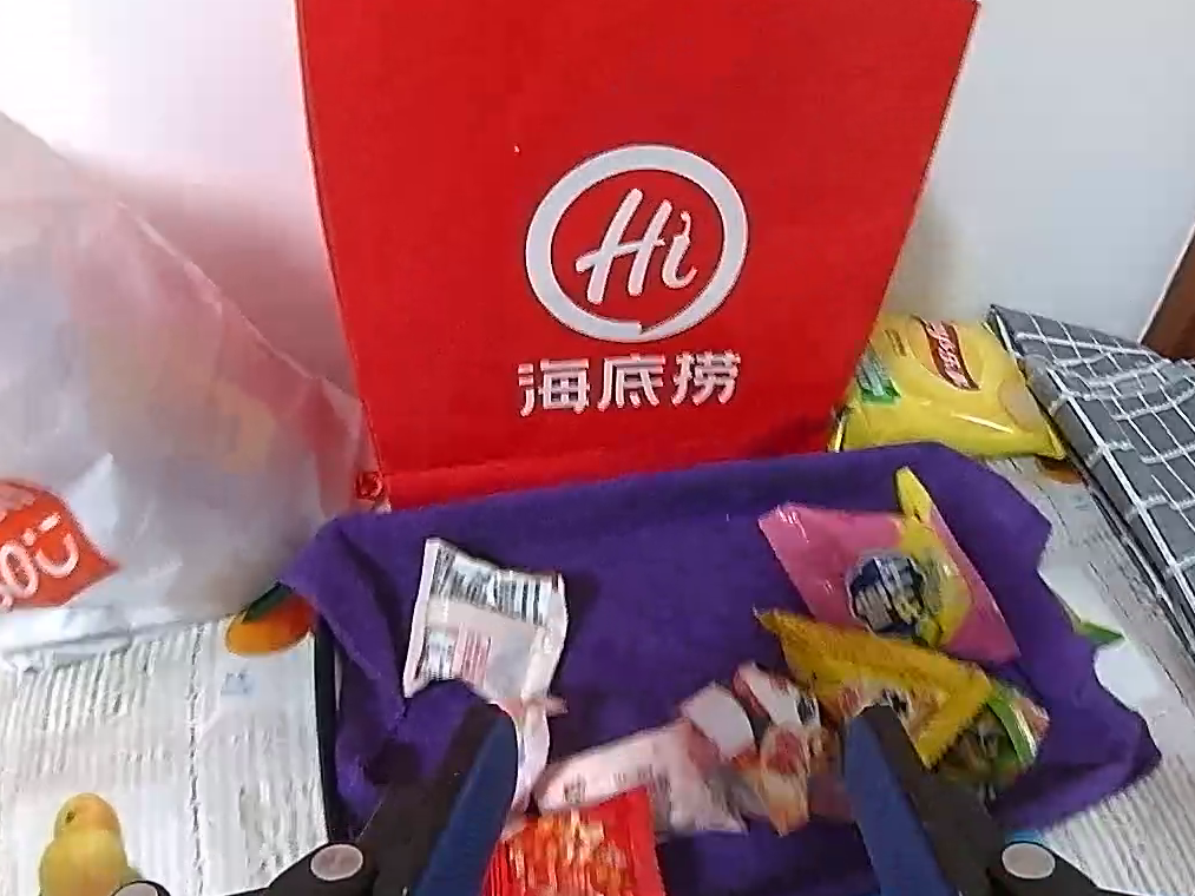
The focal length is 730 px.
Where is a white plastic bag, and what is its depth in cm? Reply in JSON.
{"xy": [119, 448], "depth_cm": 19.3}
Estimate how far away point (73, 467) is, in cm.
18.4
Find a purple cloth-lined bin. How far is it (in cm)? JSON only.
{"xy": [664, 560], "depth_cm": 35.0}
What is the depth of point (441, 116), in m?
0.190
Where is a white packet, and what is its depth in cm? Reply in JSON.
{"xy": [487, 624], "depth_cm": 28.9}
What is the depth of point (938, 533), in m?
0.323
